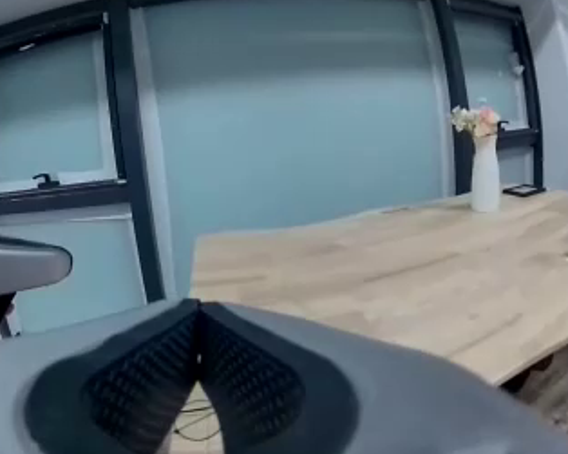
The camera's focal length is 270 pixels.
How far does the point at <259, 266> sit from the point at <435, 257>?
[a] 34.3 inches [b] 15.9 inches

b

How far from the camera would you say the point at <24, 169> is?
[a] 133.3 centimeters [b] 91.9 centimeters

b

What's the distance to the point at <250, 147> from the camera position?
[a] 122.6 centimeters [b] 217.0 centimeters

a

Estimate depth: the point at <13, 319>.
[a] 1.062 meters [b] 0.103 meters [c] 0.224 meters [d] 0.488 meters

a

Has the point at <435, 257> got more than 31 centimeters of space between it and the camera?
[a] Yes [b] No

a

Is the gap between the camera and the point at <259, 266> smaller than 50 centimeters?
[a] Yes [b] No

b

